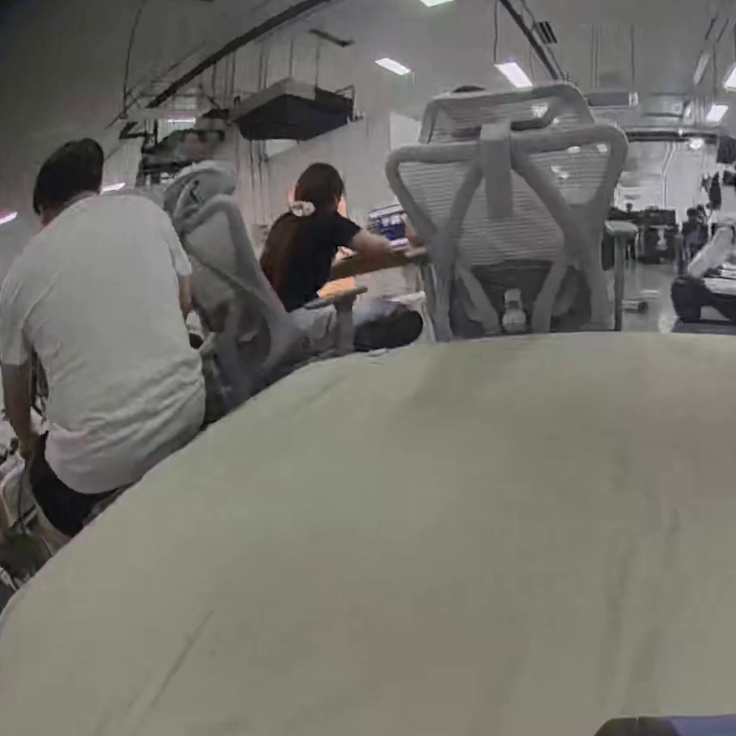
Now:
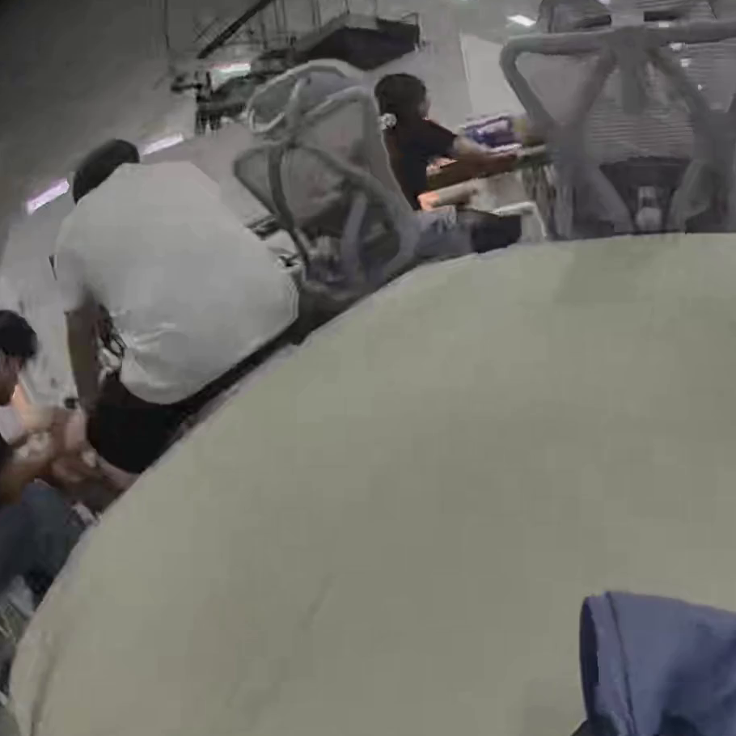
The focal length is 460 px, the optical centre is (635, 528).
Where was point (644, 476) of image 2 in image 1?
[406, 578]
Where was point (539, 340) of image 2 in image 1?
[373, 451]
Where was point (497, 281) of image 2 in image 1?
[365, 385]
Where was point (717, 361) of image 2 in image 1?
[506, 469]
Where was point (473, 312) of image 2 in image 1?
[334, 419]
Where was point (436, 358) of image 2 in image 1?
[291, 466]
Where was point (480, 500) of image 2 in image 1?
[288, 597]
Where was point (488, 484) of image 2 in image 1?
[296, 584]
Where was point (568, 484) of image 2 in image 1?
[351, 585]
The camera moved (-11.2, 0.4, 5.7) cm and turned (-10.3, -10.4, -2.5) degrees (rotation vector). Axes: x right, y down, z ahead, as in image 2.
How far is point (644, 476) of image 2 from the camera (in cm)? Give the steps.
In image 1: (406, 578)
Lens distortion: too large to triangulate
Estimated depth: about 27.1 cm
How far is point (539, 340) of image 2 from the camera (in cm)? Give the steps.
In image 1: (373, 451)
Lens distortion: too large to triangulate
Estimated depth: about 44.3 cm
